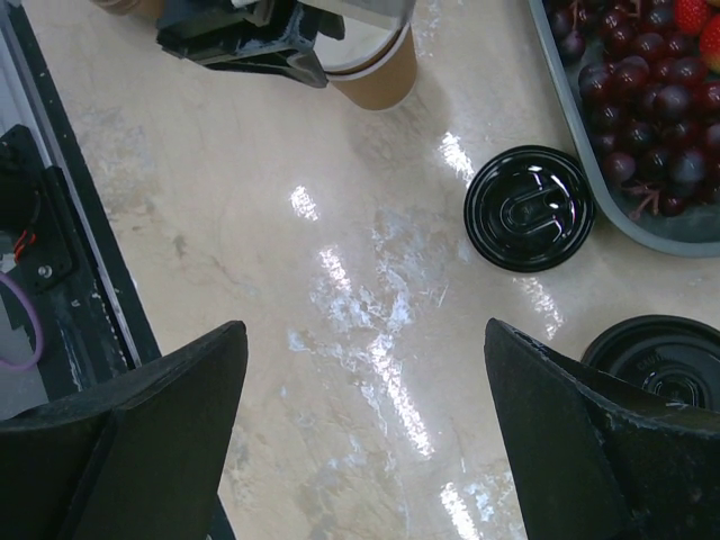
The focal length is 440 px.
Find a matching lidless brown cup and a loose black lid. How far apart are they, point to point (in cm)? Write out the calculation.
Matching lidless brown cup: pixel (377, 56), depth ≈ 29.1 cm
Loose black lid: pixel (529, 208), depth ≈ 32.7 cm
Gap across the image ≈ 14.8 cm
Depth gap = 32.7 − 29.1 = 3.6 cm
Straight-line distance = √(gap across the image² + depth gap²) = √(14.8² + 3.6²) = 15.2 cm
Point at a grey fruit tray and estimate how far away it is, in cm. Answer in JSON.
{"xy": [636, 226], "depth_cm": 26.8}
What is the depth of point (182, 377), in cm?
9.6
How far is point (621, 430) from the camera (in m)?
0.07
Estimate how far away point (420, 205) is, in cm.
37.6
